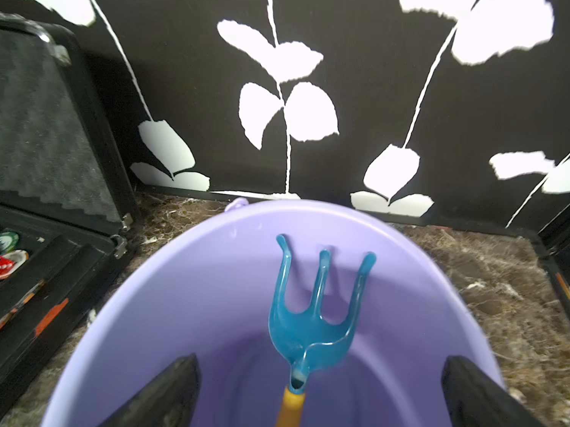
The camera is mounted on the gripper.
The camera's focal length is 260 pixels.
| remaining gripper advance to the purple bucket at (193, 301) | 8 cm |
| the purple bucket at (193, 301) left/right of gripper | left |
